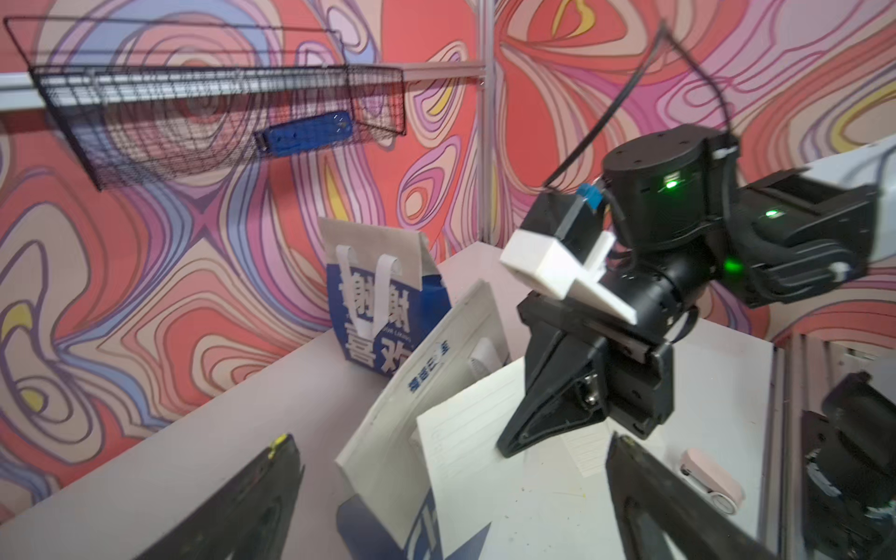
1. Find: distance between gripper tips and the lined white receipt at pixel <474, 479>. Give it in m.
0.120
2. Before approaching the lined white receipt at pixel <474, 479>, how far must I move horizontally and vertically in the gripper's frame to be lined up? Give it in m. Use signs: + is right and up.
0.015, -0.104
